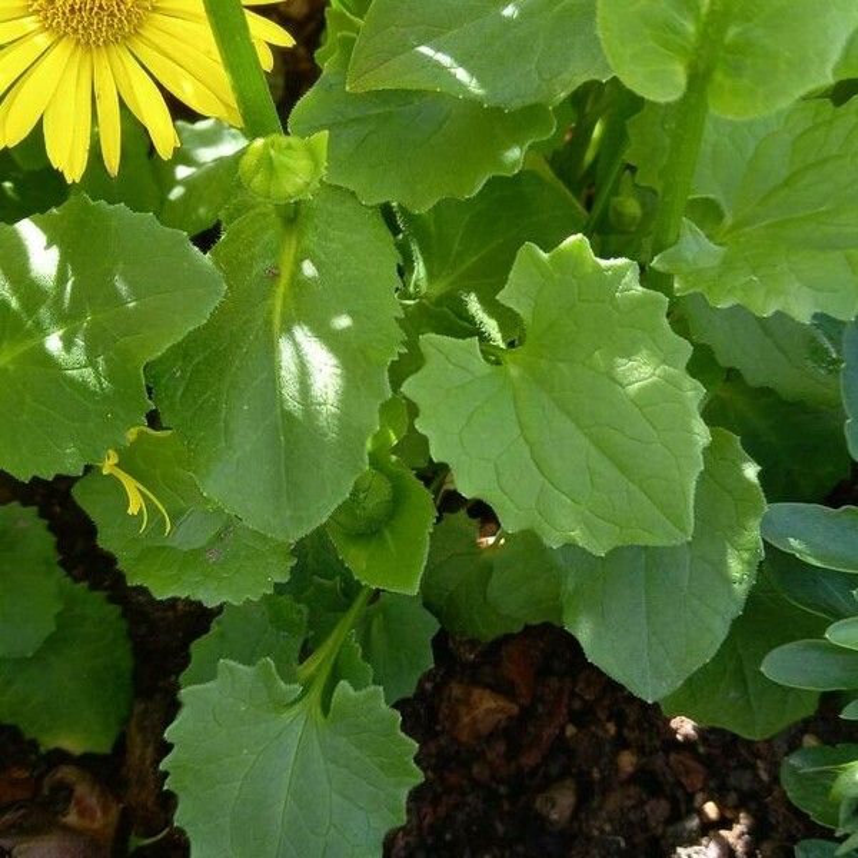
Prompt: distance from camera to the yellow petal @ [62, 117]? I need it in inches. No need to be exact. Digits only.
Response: 15

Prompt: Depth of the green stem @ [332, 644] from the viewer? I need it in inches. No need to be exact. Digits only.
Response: 16

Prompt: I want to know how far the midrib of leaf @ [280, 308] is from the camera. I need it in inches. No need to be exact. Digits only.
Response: 14

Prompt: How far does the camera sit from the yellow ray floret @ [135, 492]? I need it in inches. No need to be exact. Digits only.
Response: 15

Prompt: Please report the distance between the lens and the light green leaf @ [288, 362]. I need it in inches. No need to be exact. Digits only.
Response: 14

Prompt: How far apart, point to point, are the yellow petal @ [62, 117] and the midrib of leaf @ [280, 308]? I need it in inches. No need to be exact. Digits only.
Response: 3

